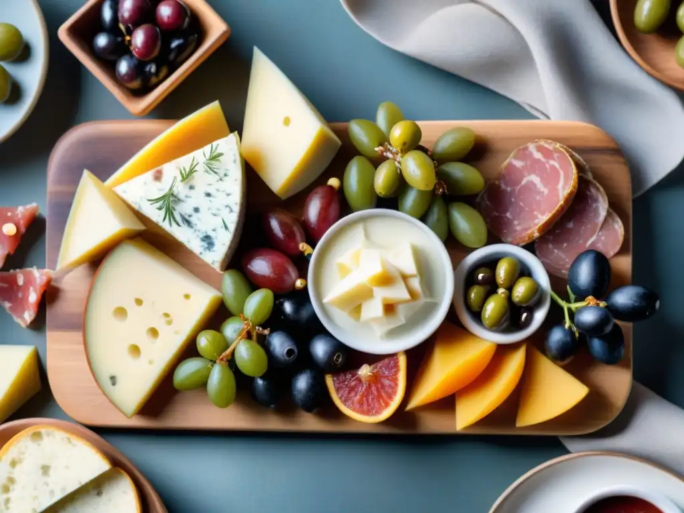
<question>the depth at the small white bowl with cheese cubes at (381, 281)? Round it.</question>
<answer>62 cm</answer>
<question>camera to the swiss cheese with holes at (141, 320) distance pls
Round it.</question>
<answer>67 cm</answer>
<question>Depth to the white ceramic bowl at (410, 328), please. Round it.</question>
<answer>64 cm</answer>
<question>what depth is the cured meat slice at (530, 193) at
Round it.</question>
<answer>66 cm</answer>
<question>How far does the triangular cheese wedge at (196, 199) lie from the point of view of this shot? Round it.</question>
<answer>66 cm</answer>
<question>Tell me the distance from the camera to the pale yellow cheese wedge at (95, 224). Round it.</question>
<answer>67 cm</answer>
